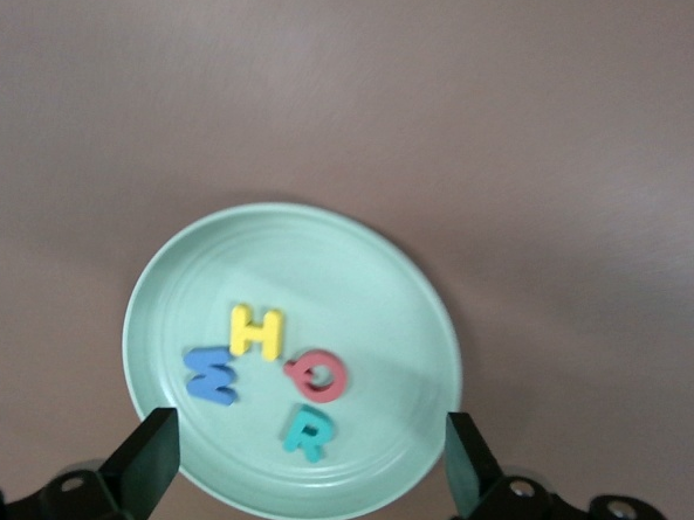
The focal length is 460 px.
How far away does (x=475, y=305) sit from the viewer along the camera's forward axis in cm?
26.4

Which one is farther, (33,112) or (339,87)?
(33,112)

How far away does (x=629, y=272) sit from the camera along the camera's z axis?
0.812 feet

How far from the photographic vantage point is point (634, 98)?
22.8cm

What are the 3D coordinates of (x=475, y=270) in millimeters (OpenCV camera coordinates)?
(73, 6, 259)

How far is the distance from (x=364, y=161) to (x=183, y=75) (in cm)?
11.5

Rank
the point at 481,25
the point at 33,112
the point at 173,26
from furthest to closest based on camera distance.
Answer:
the point at 33,112 → the point at 173,26 → the point at 481,25

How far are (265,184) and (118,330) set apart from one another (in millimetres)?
144

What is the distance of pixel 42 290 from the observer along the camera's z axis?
0.989 ft

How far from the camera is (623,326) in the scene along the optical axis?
25.5cm

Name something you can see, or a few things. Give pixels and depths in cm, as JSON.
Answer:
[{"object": "mint green plate", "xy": [174, 283], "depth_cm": 27.5}]

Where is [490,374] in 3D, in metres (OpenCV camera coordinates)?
(0.086, 0.069, 0.272)

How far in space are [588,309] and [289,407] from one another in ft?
0.619

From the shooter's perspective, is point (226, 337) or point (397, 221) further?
point (226, 337)

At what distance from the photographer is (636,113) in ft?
0.752

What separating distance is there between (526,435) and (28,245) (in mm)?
342

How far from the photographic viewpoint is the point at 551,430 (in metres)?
0.275

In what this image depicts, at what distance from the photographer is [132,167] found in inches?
10.75
